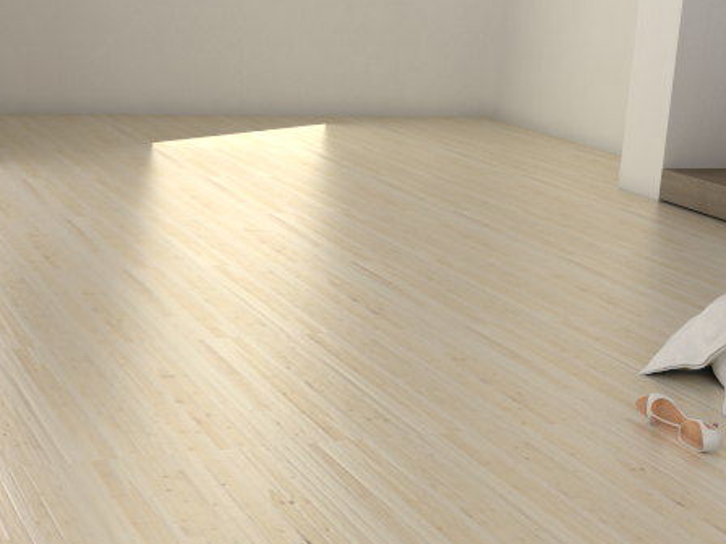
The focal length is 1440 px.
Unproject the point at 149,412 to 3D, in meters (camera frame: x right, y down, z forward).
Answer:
(-0.54, 0.35, 3.60)

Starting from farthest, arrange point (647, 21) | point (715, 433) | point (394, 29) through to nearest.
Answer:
1. point (394, 29)
2. point (647, 21)
3. point (715, 433)

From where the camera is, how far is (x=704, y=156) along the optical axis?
7279mm

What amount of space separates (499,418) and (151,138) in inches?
188

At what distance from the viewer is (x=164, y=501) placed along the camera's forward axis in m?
3.05

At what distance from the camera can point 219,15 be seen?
30.2 feet

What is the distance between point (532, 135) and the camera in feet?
30.8

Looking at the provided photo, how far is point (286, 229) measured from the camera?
5.93m

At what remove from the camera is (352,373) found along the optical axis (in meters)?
4.05

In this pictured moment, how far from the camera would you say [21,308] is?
445cm

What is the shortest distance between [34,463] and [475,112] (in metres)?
7.28

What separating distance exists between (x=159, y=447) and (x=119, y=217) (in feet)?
8.81

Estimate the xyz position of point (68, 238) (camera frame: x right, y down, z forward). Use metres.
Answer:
(-1.13, -0.13, 5.46)

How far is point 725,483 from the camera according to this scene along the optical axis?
135 inches

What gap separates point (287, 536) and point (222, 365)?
1.16 m

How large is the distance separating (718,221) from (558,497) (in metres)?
3.83

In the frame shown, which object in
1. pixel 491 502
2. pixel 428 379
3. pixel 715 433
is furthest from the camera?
pixel 428 379

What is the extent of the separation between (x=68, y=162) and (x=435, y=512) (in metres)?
4.49

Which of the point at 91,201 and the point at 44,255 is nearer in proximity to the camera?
the point at 44,255

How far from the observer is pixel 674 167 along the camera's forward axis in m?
7.22

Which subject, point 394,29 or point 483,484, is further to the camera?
point 394,29

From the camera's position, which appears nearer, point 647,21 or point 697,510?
point 697,510

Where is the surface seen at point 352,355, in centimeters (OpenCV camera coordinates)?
(-3, 24, 422)
